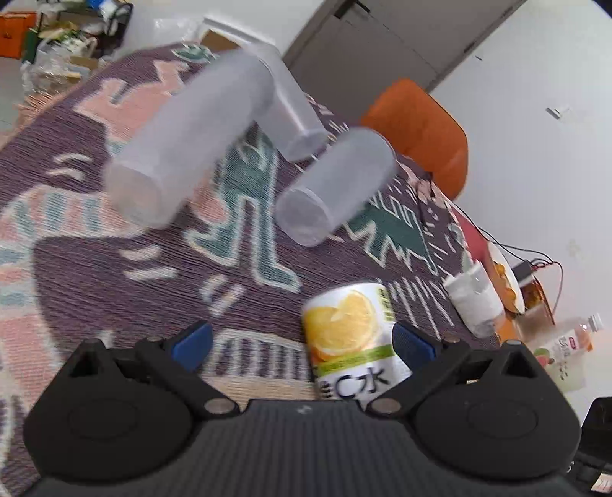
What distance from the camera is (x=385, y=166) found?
28.8 cm

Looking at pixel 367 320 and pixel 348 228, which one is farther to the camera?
pixel 348 228

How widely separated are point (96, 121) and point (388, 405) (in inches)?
11.15

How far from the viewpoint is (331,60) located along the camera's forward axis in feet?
4.389

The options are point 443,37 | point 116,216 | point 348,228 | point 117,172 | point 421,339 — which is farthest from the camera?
point 443,37

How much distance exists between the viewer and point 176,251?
0.574ft

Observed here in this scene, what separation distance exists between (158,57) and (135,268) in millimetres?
329

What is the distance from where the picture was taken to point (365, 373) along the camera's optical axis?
0.485 ft

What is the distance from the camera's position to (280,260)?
0.225 meters

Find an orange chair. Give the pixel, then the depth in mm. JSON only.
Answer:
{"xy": [421, 130], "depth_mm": 794}

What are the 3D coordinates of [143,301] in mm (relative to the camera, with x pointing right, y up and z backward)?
(-93, -27, -146)

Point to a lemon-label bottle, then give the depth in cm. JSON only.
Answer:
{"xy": [352, 336], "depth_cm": 15.9}

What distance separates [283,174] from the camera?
0.931 ft

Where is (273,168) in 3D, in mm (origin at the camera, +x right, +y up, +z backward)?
(-30, 89, -279)

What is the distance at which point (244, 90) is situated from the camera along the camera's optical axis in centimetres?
21.3

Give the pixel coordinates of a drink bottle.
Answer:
(566, 351)

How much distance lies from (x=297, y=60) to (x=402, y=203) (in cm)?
137.8

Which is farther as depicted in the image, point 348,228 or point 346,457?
point 348,228

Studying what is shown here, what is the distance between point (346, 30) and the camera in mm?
1181

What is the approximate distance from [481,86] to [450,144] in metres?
0.767

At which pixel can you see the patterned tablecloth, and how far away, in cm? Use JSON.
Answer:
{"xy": [115, 267], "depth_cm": 14.3}
